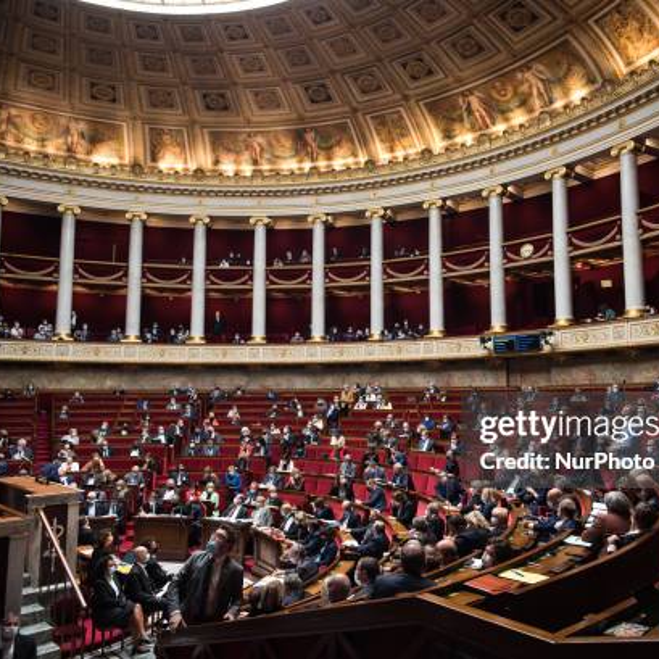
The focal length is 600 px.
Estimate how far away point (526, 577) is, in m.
4.719
